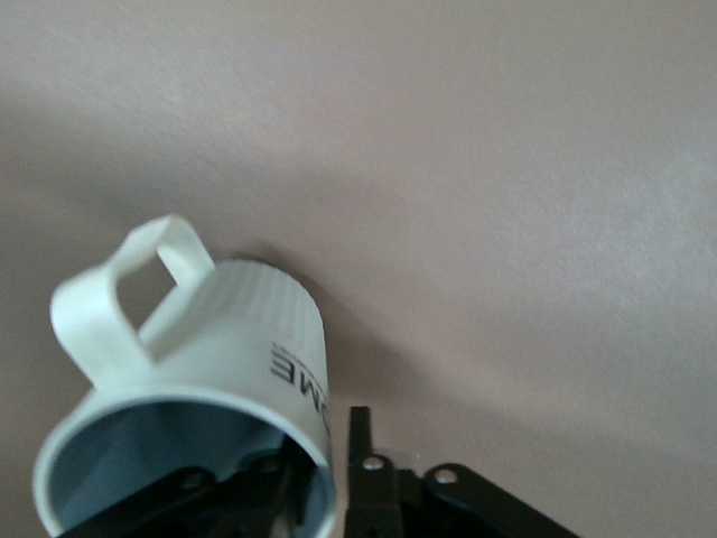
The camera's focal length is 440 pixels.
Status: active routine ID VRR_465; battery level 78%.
[request] If I'm looking through this camera, how far away is the spot at column 676, row 413 in inches?
[reply] 7.8
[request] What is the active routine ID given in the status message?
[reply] The active routine ID is VRR_465.
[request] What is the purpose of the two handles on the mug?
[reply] Only one handle is visible on the mug, not two.
[request] Is the spot at column 643, row 487 located more distant from the camera compared to the cup seen at column 224, row 336? Yes or no?
[reply] Yes.
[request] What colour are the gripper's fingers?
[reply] Black
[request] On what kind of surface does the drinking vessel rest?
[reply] A plain, smooth, greyish-beige surface
[request] Tell me the distance from the viewpoint to the spot at column 646, row 131. Give it in inches.
[reply] 7.2
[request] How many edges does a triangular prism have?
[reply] A triangular prism has nine edges.
